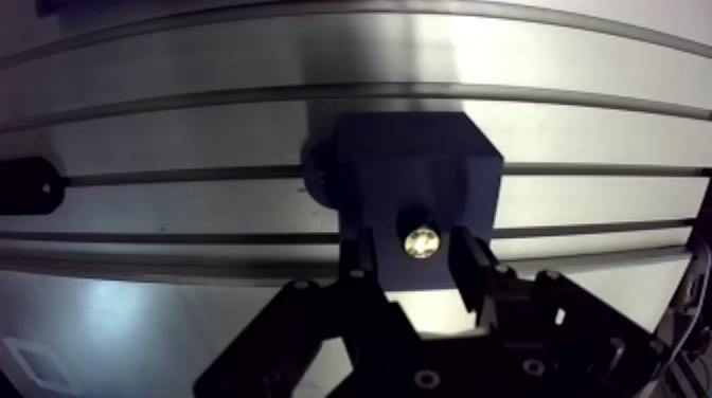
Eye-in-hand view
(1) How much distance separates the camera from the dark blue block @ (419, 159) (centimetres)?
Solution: It's about 16.9 cm away.
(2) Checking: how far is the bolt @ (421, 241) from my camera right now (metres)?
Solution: About 0.178 m.
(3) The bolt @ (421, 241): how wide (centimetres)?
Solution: I'd say 1.5 cm.
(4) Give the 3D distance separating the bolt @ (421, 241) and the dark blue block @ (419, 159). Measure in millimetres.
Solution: Looks like 37 mm.
